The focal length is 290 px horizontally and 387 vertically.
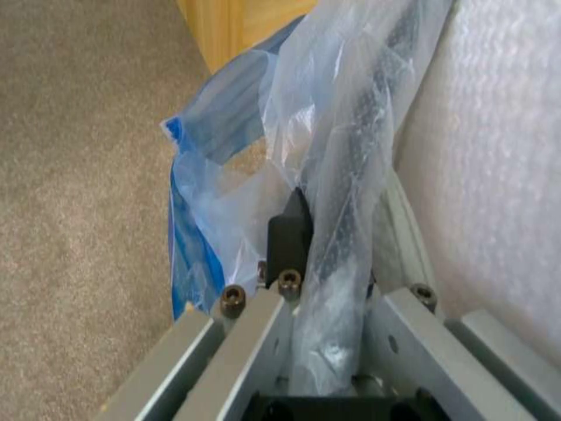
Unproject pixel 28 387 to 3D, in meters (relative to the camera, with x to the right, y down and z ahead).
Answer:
(-0.324, 0.168, 0.361)

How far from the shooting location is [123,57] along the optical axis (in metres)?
0.548

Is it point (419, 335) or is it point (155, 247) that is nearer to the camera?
point (419, 335)

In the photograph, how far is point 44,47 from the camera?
1.729 ft

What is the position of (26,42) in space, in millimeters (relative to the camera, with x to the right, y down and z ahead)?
(-473, -237, 523)

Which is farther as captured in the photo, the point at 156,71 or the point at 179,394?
the point at 156,71

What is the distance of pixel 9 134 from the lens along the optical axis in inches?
18.20

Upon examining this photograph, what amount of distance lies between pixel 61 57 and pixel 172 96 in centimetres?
21.3

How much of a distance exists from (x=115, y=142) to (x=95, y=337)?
0.244m

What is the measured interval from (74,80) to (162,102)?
0.161 metres

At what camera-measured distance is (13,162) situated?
0.449 metres

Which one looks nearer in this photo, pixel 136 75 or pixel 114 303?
pixel 114 303

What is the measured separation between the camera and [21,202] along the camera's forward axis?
1.416 feet

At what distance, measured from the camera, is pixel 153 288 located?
1.387 feet

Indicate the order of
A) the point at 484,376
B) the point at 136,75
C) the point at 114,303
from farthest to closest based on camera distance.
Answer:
the point at 136,75, the point at 114,303, the point at 484,376

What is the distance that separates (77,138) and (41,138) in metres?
0.055

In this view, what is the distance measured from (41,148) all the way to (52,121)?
0.140 ft

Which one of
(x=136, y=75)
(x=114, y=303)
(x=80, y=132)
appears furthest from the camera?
(x=136, y=75)

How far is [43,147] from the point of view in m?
0.465

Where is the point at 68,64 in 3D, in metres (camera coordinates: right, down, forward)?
(-0.396, -0.208, 0.523)

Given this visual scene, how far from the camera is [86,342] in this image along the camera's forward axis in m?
0.386

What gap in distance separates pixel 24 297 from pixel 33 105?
25.7 centimetres

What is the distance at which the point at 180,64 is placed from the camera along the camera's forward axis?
1.848 feet
